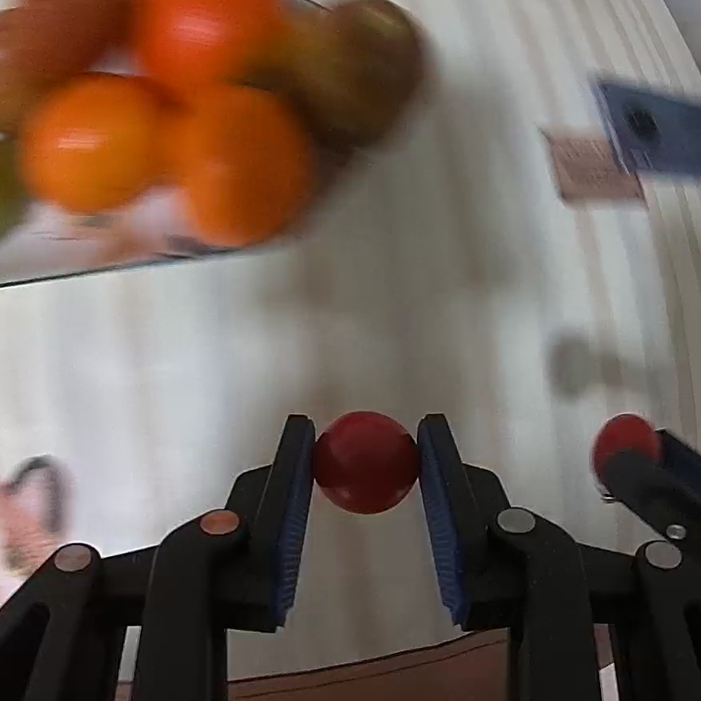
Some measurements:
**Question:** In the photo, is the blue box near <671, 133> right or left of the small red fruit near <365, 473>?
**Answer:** Right

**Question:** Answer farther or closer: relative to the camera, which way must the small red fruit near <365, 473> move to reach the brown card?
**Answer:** Farther

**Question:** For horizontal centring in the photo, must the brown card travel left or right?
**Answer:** Left

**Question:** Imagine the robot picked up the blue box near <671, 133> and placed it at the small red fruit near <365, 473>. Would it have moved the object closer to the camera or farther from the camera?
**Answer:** Closer

